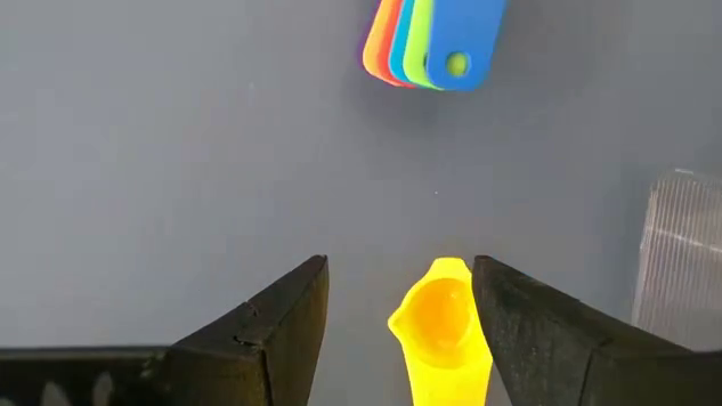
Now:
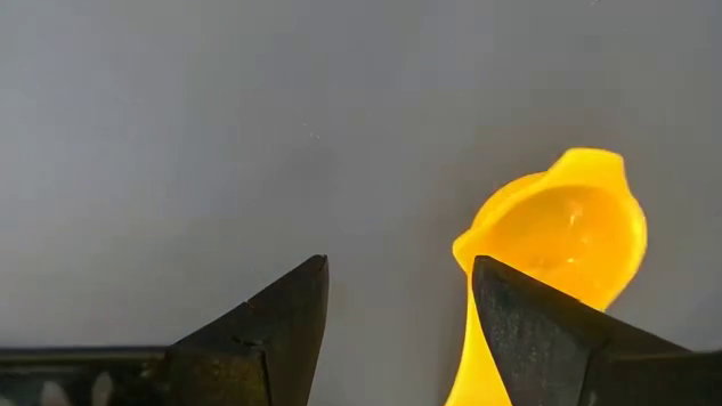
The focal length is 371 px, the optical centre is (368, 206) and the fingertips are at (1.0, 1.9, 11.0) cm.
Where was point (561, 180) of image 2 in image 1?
[437, 275]
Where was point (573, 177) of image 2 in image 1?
[442, 273]
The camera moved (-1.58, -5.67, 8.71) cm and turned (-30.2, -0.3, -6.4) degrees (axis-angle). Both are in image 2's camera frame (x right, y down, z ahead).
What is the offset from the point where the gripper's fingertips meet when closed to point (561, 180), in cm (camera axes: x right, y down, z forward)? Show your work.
In image 1: (437, 275)
Lens distortion: small
Without the rotation = (437, 275) rotated by (30.2, 0.3, 6.4) degrees = (445, 82)
Disparity in x = 445 - 561 = -116 px
Pixels from centre = 445 - 368 = 77 px
Depth = (focal length * move right - pixels from centre * move ahead) / disparity = (371 * (-1.58) - 77 * 8.71) / (-116) = (-586.18 - 670.67) / (-116) = -1256.85 / (-116) = 10.8 cm
Right of the camera = (x - centre x) * depth / focal length = (561 - 368) * 10.8 / 371 = 5.6 cm
Down from the camera = (y - centre y) * depth / focal length = (180 - 206) * 10.8 / 371 = -0.8 cm
Offset = (right, down, depth) - fingertips = (5.6, -0.8, 10.8) - (1.0, 1.9, 11.0) = (4.6, -2.7, -0.2) cm
Between the fingers? no
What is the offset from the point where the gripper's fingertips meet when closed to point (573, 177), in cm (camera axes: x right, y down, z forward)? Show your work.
In image 1: (442, 273)
Lens distortion: small
Without the rotation = (442, 273) rotated by (30.2, 0.3, 6.4) degrees = (450, 80)
Disparity in x = 450 - 573 = -123 px
Pixels from centre = 450 - 368 = 82 px
Depth = (focal length * move right - pixels from centre * move ahead) / disparity = (371 * (-1.58) - 82 * 8.71) / (-123) = (-586.18 - 714.22) / (-123) = -1300.4 / (-123) = 10.6 cm
Right of the camera = (x - centre x) * depth / focal length = (573 - 368) * 10.6 / 371 = 5.9 cm
Down from the camera = (y - centre y) * depth / focal length = (177 - 206) * 10.6 / 371 = -0.8 cm
Offset = (right, down, depth) - fingertips = (5.9, -0.8, 10.6) - (1.0, 1.9, 11.0) = (4.9, -2.7, -0.4) cm
Between the fingers? no
